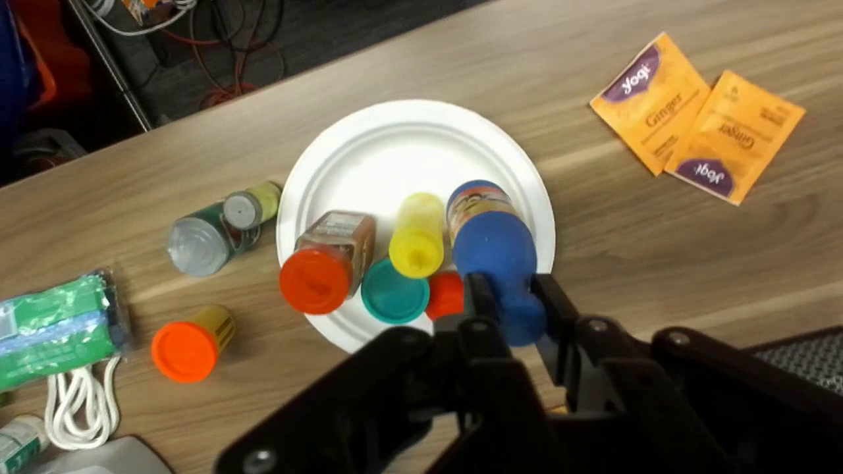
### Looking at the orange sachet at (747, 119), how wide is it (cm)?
roughly 6 cm

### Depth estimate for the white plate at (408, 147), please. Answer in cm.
roughly 37 cm

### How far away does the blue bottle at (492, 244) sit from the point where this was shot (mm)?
roughly 175 mm

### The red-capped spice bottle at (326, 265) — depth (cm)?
roughly 29 cm

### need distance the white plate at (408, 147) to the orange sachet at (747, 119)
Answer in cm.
roughly 25 cm

